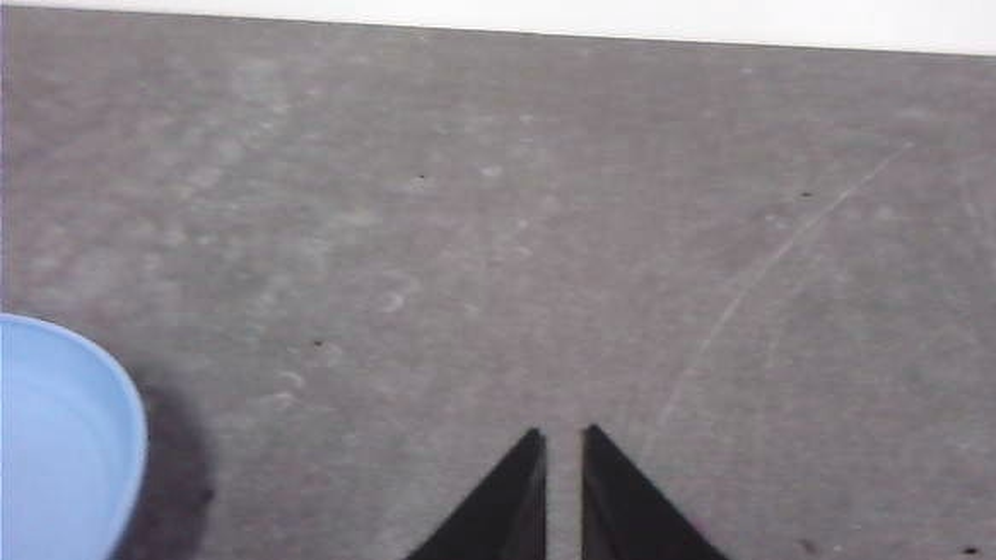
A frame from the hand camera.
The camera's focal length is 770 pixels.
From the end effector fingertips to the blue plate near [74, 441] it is 0.218m.
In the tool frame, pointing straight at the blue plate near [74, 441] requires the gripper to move down.
